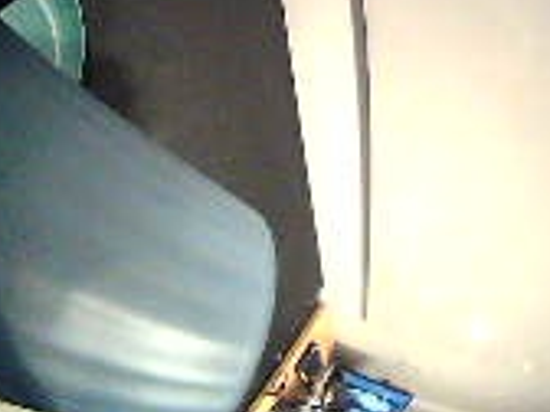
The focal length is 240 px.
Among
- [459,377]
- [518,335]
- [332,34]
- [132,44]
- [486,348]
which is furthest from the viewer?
[459,377]

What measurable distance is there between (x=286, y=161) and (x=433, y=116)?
30.4 cm

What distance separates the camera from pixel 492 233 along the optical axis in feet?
1.41

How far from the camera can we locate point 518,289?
44.0 centimetres

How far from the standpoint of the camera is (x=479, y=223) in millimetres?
440

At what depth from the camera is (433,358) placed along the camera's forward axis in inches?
31.68

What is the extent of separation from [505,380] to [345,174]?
1.17 meters

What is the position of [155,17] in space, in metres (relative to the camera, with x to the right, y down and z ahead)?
(-0.162, -0.236, 0.256)

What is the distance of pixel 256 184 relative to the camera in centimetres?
44.5

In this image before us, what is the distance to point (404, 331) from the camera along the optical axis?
81.0cm

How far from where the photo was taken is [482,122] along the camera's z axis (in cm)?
34.0

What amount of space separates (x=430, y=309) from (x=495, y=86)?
0.68 metres

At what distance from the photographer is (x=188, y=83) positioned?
31.5 centimetres

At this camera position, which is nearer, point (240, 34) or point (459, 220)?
point (240, 34)

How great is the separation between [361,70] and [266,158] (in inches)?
10.31

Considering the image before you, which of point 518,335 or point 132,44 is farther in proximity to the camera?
point 518,335

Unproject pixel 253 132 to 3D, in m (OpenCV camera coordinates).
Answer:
(-0.038, -0.126, 0.421)

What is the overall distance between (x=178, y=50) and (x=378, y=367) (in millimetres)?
1505

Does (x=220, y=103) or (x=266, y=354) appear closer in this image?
(x=220, y=103)

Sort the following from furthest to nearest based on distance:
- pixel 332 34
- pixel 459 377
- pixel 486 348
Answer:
pixel 459 377 → pixel 486 348 → pixel 332 34

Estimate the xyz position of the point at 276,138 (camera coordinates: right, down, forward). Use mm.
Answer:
(2, -128, 467)

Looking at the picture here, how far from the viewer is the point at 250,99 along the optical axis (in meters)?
0.41

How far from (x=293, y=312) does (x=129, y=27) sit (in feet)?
2.03
